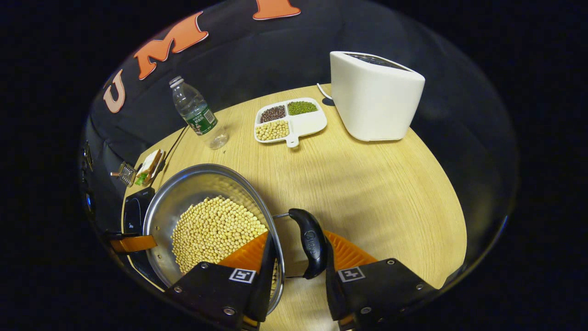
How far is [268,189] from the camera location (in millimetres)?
225

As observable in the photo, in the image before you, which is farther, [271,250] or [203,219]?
[203,219]

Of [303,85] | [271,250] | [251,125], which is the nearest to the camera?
[271,250]

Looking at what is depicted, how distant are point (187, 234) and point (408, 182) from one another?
0.382 metres

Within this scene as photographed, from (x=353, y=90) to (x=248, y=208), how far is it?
245 mm

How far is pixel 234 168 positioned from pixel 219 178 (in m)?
0.082

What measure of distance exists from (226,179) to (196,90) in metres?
0.210

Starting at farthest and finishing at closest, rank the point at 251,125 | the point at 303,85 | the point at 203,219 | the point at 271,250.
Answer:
1. the point at 303,85
2. the point at 251,125
3. the point at 203,219
4. the point at 271,250

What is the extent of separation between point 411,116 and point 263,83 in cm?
46.3

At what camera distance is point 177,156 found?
0.350 meters

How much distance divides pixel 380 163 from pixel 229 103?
0.533 m

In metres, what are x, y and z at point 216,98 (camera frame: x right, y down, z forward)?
(-0.285, -0.296, 0.433)

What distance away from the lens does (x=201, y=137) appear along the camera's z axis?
269 millimetres

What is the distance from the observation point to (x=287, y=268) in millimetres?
147

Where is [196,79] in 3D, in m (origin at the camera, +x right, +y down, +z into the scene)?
(-0.345, -0.359, 0.340)

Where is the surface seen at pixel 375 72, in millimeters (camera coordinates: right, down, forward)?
(97, -130, 119)

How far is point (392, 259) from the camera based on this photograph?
0.063 meters

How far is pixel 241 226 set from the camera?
0.610ft

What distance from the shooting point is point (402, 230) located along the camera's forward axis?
5.65 inches

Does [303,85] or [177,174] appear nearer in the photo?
[177,174]

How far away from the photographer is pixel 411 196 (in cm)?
16.5

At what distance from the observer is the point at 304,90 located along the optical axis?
41.3 cm

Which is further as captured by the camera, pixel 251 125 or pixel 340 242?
pixel 251 125
